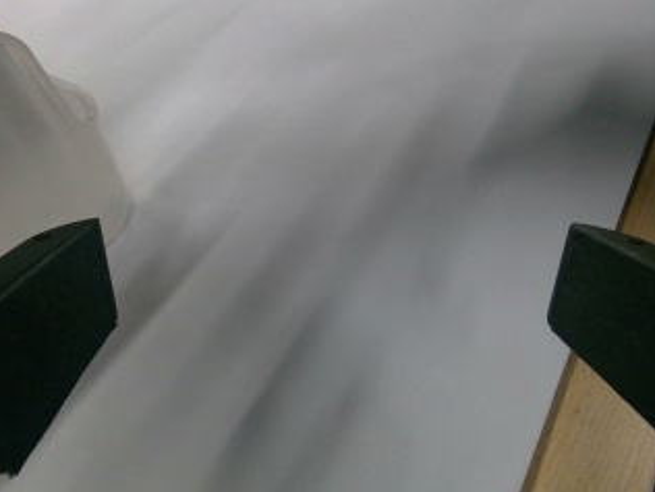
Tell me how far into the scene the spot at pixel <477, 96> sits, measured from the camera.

It's about 0.222 metres away.

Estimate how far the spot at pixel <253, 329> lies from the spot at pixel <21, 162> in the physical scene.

Close to 0.089 metres.

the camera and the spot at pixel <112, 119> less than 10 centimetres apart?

No.

